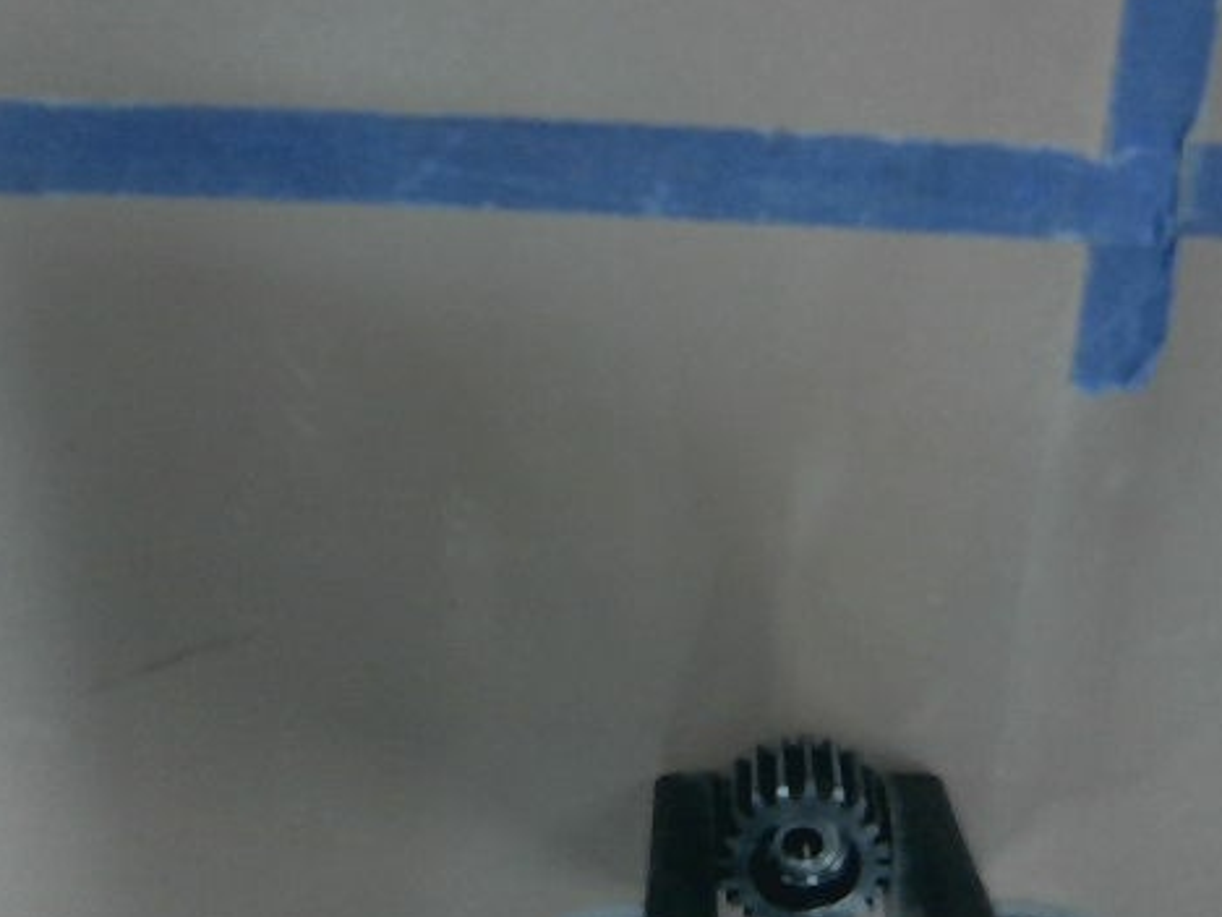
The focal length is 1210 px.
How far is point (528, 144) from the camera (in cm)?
13.2
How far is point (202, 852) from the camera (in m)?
0.160
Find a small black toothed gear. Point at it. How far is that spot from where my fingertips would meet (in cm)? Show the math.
Where the fingertips would meet: at (798, 849), depth ≈ 16.0 cm
Small black toothed gear: at (805, 866), depth ≈ 13.4 cm
Ahead = object depth - fingertip depth = 13.4 - 16.0 = -2.6 cm
Right of the fingertips ≈ -0.1 cm
Down from the fingertips ≈ -0.8 cm
Straight-line distance = √(ahead² + right² + down²) = √((-2.6)² + (-0.1)² + (-0.8)²) = 2.7 cm
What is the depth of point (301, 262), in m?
0.137
